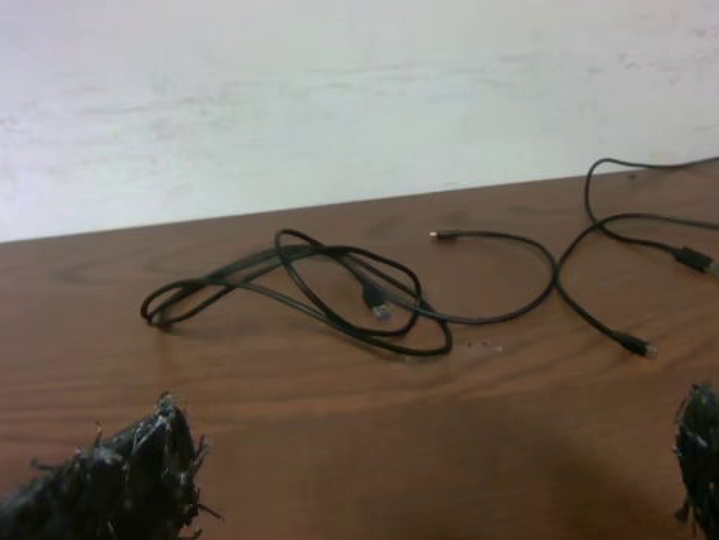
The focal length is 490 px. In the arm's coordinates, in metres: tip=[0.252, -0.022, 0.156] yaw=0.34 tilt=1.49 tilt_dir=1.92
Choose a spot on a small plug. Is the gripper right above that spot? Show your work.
Small plug: pixel (688, 255)
Spot straight below the gripper: below the image
Gap right in the image ≈ 0.222 m
Gap up in the image ≈ 0.320 m
Image right, in the arm's axes = (cos(yaw), sin(yaw)) = (cos(0.34), sin(0.34)) = (0.943, 0.333)
Image up, in the arm's axes = (-sin(yaw), cos(yaw)) = (-0.333, 0.943)
Move = gap right * image right + gap up * image up = 0.222 * (0.943, 0.333) + 0.320 * (-0.333, 0.943) = (0.103, 0.376) m
Target = tip + move = (0.252, -0.022) + (0.103, 0.376) = (0.355, 0.354) m
Distance to move = sqrt(0.103^2 + 0.376^2) = 0.390 m
Lined up (within 0.02 m)? 0.390 >= 0.02, so no
